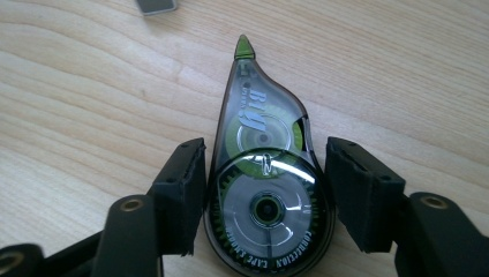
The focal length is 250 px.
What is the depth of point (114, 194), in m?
0.108
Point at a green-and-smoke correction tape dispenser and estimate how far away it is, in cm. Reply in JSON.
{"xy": [269, 221], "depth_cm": 8.1}
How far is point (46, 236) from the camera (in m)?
0.103
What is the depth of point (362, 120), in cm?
11.7
